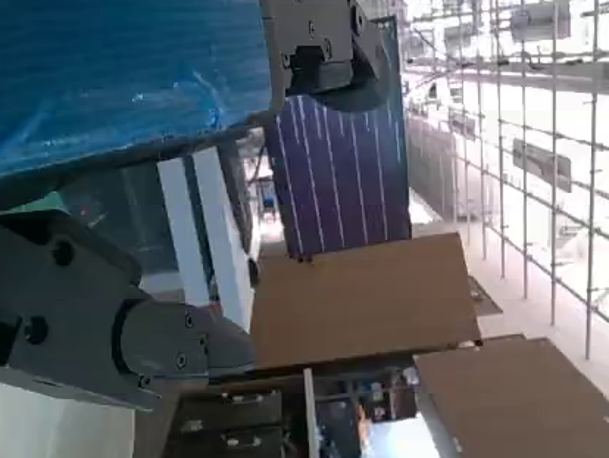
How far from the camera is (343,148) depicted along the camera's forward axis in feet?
4.908

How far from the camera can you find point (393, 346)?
4497 millimetres

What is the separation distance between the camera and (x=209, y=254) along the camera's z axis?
1412 millimetres

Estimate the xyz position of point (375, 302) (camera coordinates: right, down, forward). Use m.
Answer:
(0.567, 0.592, 4.619)

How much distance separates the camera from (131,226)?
5.439 feet

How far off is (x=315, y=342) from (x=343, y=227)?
9.829 feet

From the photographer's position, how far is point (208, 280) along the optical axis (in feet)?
4.610

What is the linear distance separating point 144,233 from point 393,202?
0.713 m

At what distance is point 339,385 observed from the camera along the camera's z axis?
164.59 inches

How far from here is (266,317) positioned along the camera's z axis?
448.7 centimetres

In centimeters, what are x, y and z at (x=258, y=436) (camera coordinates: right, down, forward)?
(-27.5, 122.2, 333.6)

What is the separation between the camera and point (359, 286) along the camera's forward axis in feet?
15.277

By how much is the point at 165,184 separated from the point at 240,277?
0.986 ft

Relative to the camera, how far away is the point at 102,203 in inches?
64.39

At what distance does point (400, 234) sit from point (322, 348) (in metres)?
2.984

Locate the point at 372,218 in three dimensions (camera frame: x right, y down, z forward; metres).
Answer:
(0.185, -0.027, 1.583)
